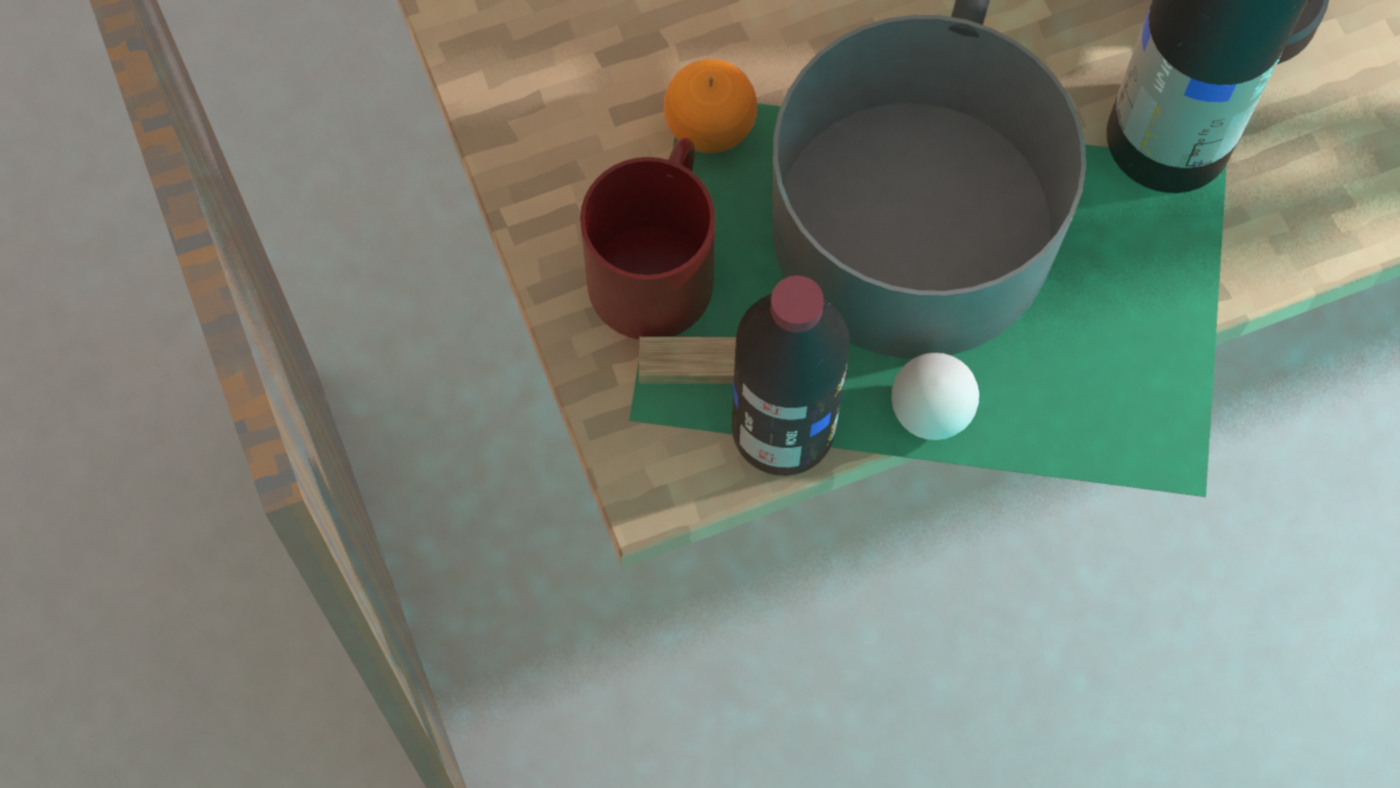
> Distance from camera to the ball at pixel column 935, row 396: does it exceed 0.6 m? Reply YES or NO.
YES
> Assess if the pot at pixel column 925, row 180 is at a larger distance from the camera than the bottle at pixel column 788, row 378. Reply YES or NO.
YES
> Estimate how far from the lens the block at pixel column 686, row 360 is. No need to be exact.
about 1.5 m
> Estimate how far from the lens pixel column 420, row 707 is. No need to be exact.
about 1.7 m
> Which is farther away in this picture, pixel column 92, row 359 or pixel column 833, row 190?
pixel column 92, row 359
> The ball at pixel column 935, row 396 to the pot at pixel column 925, row 180, how far? No need to be exact.
about 0.2 m
> How far off is pixel column 984, row 227 from whoever took this picture? No need to be exact.
about 1.5 m
